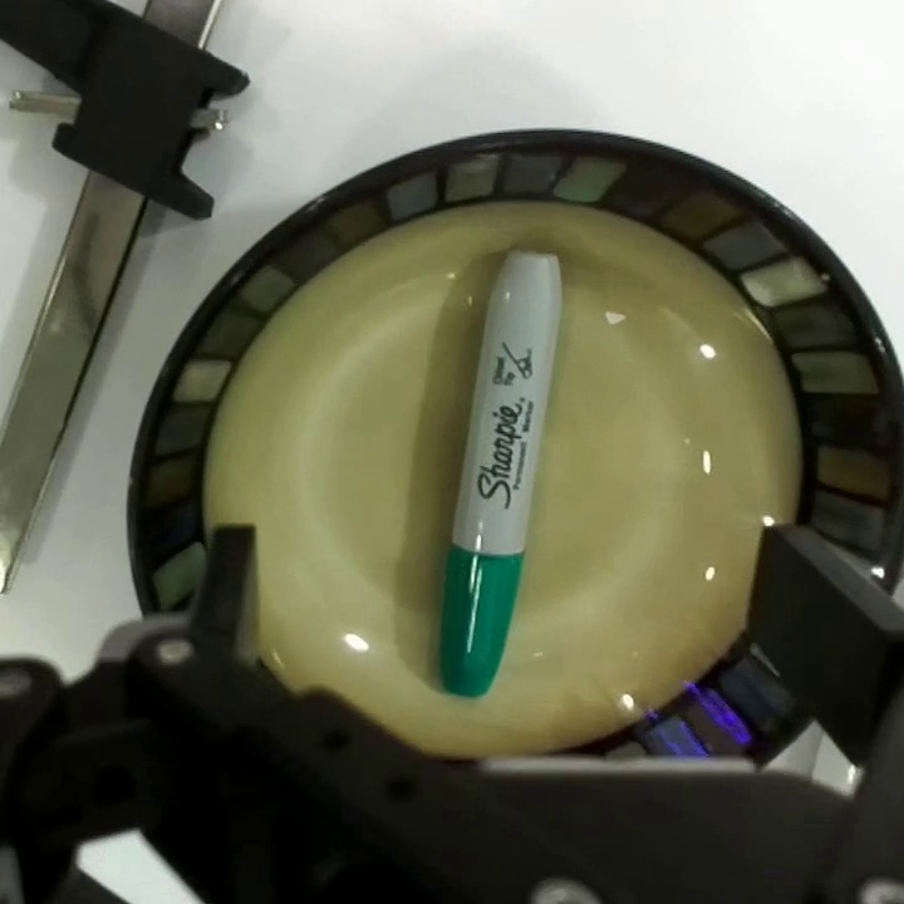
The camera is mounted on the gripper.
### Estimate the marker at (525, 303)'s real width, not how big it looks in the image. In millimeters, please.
approximately 19 millimeters

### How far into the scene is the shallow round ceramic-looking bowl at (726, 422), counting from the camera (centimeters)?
approximately 26.4 centimeters

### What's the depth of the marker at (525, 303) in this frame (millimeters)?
approximately 229 millimeters

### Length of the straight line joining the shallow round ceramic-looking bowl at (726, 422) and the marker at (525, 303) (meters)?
approximately 0.079 meters

